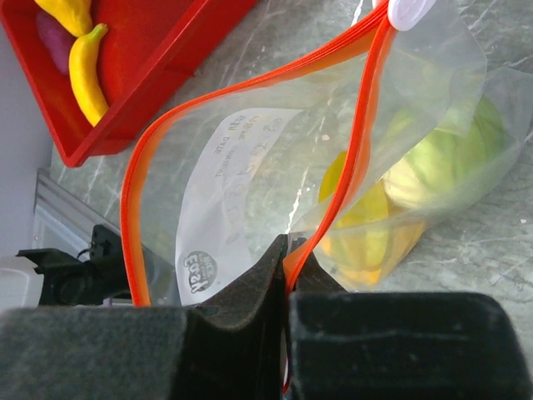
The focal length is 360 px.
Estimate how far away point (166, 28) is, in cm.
47.2
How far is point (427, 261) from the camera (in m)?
0.349
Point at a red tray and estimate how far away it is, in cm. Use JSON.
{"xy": [138, 46], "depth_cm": 50.1}
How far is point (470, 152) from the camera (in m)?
0.292
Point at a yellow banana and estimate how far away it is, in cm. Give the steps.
Pixel: (89, 96)
Opposite edges: (88, 33), (88, 121)
Span in the image = 121 - 33 = 88 px
Actual span ≈ 12.6 cm
Distance from the camera = focal length × actual span / span in the image = 360 × 12.6 / 88 = 51.5 cm
